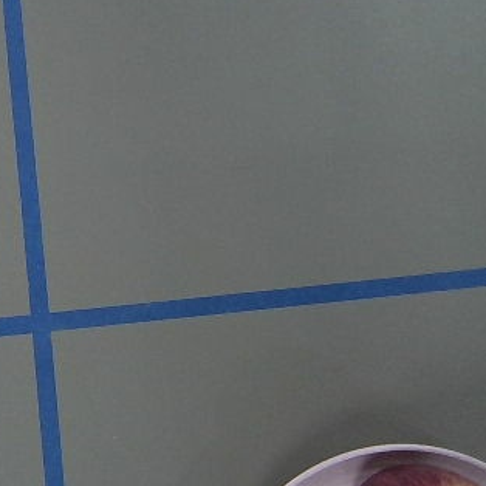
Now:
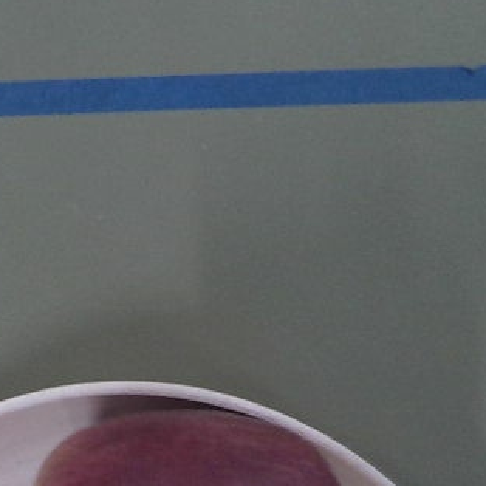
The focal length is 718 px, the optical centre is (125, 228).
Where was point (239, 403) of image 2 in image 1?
[441, 451]
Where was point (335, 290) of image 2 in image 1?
[468, 386]
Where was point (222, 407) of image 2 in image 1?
[431, 454]
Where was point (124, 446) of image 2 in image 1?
[407, 476]
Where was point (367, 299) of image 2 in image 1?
[485, 390]
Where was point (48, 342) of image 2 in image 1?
[321, 427]
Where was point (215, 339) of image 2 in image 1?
[410, 418]
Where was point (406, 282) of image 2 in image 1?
out of view
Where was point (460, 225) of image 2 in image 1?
out of view
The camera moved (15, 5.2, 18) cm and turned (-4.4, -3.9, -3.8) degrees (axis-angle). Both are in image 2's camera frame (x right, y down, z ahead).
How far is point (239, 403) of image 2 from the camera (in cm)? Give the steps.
Same point in image 1: (441, 451)
Lens distortion: small
Corrected for the turn = (441, 451) rotated by (4.4, 3.9, 3.8) degrees = (479, 420)
Shift in x = 479 - 239 = 240 px
Pixels from centre = 479 - 125 = 354 px
Depth = (focal length · move right - pixels from centre · move ahead) / shift = (718 · 15 - 354 · 18) / 240 = (10770 - 6372) / 240 = 4398 / 240 = 18.3 cm
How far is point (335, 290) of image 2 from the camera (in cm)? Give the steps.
Same point in image 1: (468, 386)
Lens distortion: small
Corrected for the turn = (468, 386) rotated by (4.4, 3.9, 3.8) degrees = (514, 358)
Shift in x = 514 - 335 = 179 px
Pixels from centre = 514 - 125 = 389 px
Depth = (focal length · move right - pixels from centre · move ahead) / shift = (718 · 15 - 389 · 18) / 179 = (10770 - 7002) / 179 = 3768 / 179 = 21.1 cm
